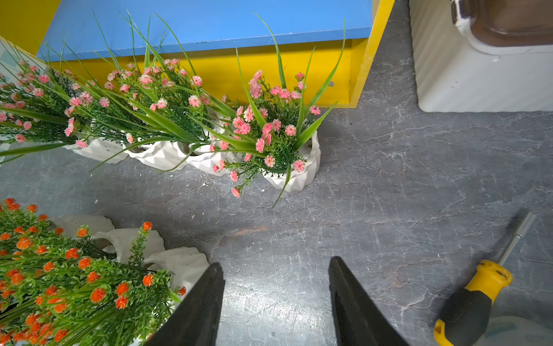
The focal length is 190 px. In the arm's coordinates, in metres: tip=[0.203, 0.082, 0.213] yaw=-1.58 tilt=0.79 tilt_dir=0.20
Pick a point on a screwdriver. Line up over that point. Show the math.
Screwdriver: at (461, 323)
Going straight down, the gripper lands at: (300, 248)
Gap right in the image ~ 0.173 m
Gap up in the image ~ -0.065 m
Image right, in the arm's axes = (cos(yaw), sin(yaw)) = (cos(-1.58), sin(-1.58)) = (-0.009, -1.000)
Image up, in the arm's axes = (-sin(yaw), cos(yaw)) = (1.000, -0.009)
Move = gap right * image right + gap up * image up = 0.173 * (-0.009, -1.000) + (-0.065) * (1.000, -0.009) = (-0.067, -0.172) m
New position = tip + move = (0.203, 0.082) + (-0.067, -0.172) = (0.136, -0.090) m
Length of the move = sqrt((-0.067)**2 + (-0.172)**2) = 0.185 m
Lined up before the move (within 0.02 m)? 0.185 >= 0.02, so no
